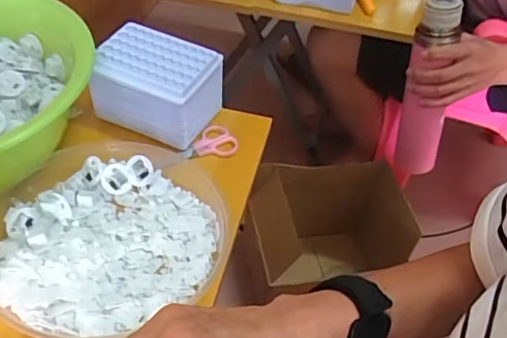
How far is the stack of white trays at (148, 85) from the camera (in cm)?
58.4
